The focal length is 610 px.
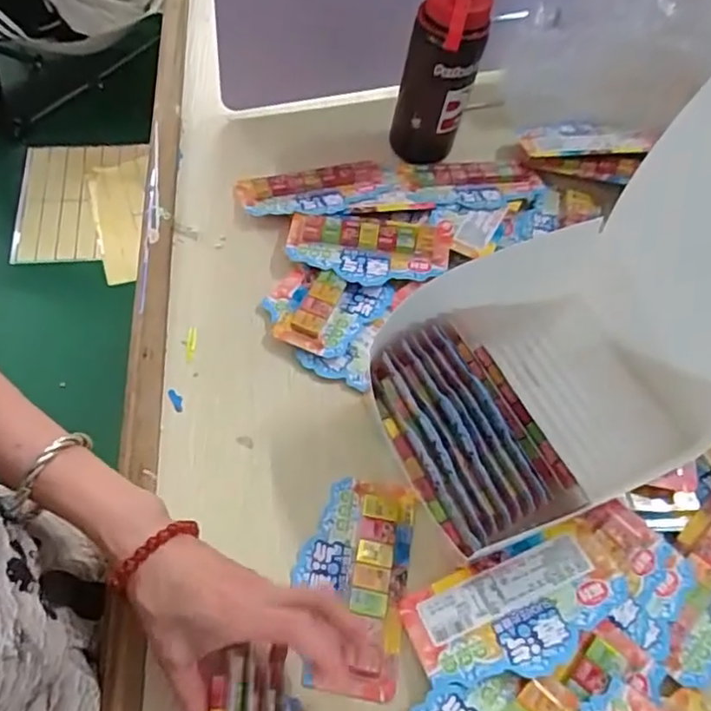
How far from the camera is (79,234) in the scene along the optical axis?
1382 mm

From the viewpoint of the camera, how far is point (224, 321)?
1.730 feet

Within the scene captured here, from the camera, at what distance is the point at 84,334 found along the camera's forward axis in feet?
4.516

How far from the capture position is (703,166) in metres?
0.404

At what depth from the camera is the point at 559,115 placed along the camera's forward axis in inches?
28.23

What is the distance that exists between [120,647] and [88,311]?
3.589 feet

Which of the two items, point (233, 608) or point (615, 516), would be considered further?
point (615, 516)

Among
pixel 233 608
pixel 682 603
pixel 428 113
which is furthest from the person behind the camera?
pixel 428 113

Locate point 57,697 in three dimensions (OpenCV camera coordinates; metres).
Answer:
(-0.171, 0.196, 0.339)

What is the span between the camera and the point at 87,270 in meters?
1.312

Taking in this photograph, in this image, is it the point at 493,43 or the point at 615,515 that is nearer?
the point at 615,515

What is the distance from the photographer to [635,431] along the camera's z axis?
17.16 inches

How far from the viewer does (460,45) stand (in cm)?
51.3

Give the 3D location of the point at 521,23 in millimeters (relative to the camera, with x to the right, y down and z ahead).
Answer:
(174, -350, 660)

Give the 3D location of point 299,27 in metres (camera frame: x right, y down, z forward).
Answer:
(-0.054, -0.317, 0.595)

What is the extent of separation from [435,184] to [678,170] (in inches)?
9.86

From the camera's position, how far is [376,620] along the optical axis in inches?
16.35

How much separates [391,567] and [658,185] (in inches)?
12.47

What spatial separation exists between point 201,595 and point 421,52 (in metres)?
0.475

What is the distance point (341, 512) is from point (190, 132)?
1.387 feet

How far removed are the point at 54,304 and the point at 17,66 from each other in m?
0.568

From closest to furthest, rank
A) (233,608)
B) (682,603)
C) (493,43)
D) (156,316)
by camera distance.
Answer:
(233,608) → (682,603) → (156,316) → (493,43)

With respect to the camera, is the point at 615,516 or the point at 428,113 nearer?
the point at 615,516
